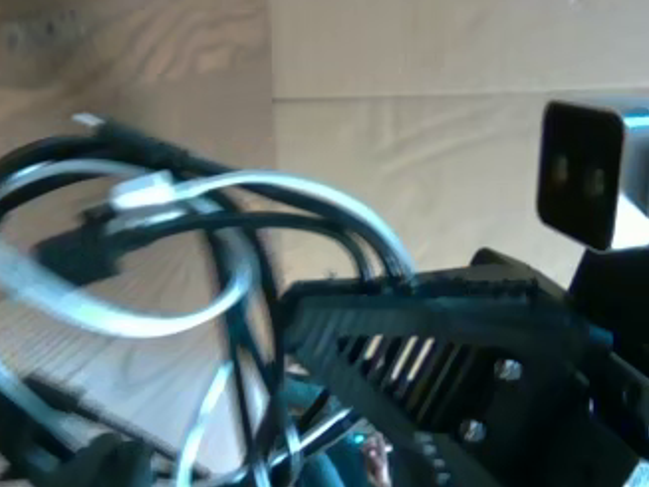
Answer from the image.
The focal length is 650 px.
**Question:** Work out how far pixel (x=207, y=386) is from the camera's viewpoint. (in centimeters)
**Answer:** 63.6 centimeters.

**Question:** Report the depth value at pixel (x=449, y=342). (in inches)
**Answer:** 7.3 inches.

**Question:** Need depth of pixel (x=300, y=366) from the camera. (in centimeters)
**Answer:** 18.9 centimeters.

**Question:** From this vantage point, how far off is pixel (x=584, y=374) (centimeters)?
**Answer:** 18.8 centimeters.

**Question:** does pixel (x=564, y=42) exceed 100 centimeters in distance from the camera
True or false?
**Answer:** False.

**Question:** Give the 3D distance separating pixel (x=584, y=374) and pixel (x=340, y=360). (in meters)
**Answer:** 0.069 meters.

